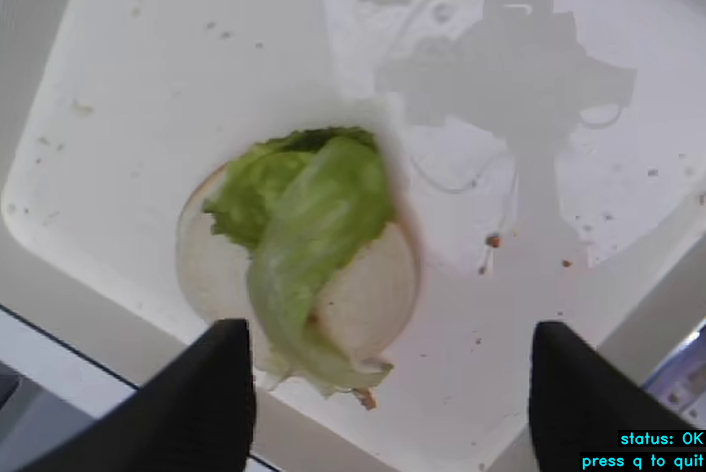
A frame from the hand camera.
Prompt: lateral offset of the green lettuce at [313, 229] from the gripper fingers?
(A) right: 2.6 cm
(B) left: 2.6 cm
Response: (B) left: 2.6 cm

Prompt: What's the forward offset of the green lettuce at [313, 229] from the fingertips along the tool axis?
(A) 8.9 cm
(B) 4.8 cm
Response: (A) 8.9 cm

